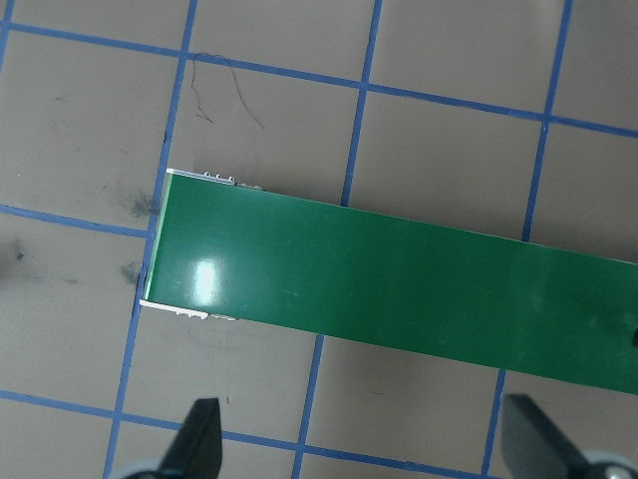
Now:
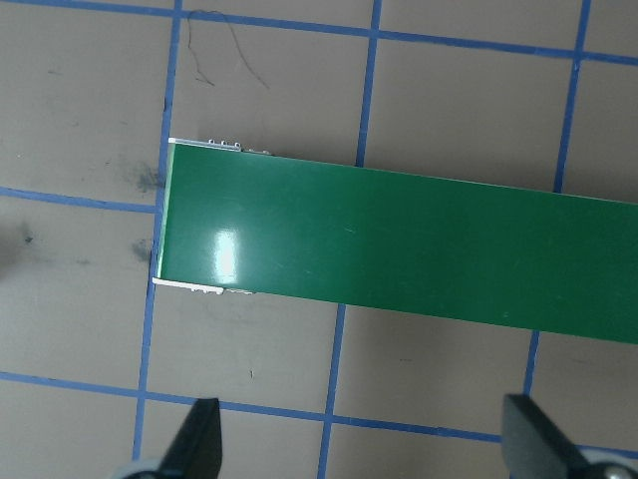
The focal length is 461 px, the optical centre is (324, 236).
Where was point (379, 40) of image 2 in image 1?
[368, 92]
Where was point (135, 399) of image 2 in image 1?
[110, 420]
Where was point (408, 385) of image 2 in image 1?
[379, 418]
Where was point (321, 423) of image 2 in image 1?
[293, 453]
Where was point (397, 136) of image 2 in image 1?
[380, 180]
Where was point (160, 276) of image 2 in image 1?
[148, 299]
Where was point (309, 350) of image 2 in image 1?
[286, 379]
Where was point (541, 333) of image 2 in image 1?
[507, 373]
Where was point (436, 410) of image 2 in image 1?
[405, 444]
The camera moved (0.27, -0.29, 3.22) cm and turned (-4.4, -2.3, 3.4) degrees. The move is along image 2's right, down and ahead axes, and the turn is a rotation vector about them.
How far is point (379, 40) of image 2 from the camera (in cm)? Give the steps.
Same point in image 1: (368, 92)
Lens distortion: small
Corrected for the turn = (368, 92) rotated by (4.4, 2.3, -3.4) degrees = (378, 48)
Parallax in y = 48 − 40 = 8 px, too small to triangulate
Depth by eye ≈ 55.4 cm
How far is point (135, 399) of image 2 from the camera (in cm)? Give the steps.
Same point in image 1: (110, 420)
Lens distortion: small
Corrected for the turn = (110, 420) rotated by (4.4, 2.3, -3.4) degrees = (147, 389)
Parallax in x = 147 − 135 = 12 px
Pixels from centre = 147 − 324 = -177 px
Depth = (focal length × move right − pixels from centre × move ahead) ÷ parallax = (461 × 0.27 − (-177) × 3.22) ÷ 12 = (124.47 − (-569.94)) ÷ 12 = 694.41 ÷ 12 = 57.9 cm
